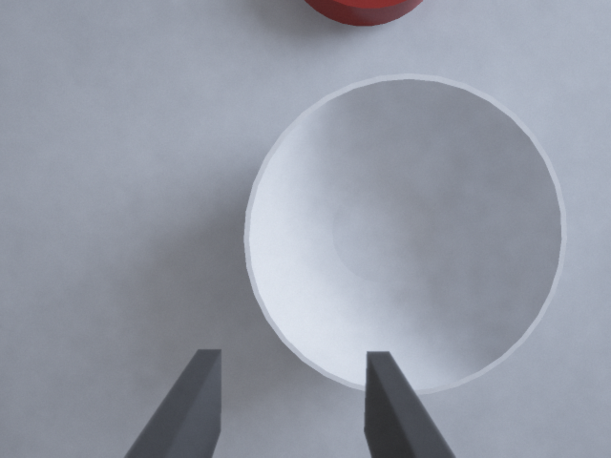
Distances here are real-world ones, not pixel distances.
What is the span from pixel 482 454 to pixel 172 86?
35.3cm

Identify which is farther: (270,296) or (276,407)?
(276,407)

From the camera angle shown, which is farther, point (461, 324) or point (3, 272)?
point (3, 272)

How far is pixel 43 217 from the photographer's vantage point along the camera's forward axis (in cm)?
26.5

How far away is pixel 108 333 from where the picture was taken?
27.1 centimetres

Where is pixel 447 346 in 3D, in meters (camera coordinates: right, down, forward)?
(0.090, 0.075, 0.238)

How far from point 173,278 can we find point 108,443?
0.13 meters

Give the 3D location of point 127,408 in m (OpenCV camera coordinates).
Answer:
(-0.132, 0.133, 0.275)

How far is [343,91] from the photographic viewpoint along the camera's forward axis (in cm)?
20.2

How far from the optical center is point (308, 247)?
0.849 ft

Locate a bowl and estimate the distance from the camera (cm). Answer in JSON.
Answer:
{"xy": [406, 232], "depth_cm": 26.5}

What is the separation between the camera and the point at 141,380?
0.899 ft

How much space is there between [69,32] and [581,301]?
41.2 cm

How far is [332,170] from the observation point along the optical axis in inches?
9.99

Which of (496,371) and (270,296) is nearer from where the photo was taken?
(270,296)

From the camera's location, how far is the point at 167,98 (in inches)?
10.25

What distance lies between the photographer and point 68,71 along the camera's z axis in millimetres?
258

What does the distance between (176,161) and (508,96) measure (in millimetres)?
239
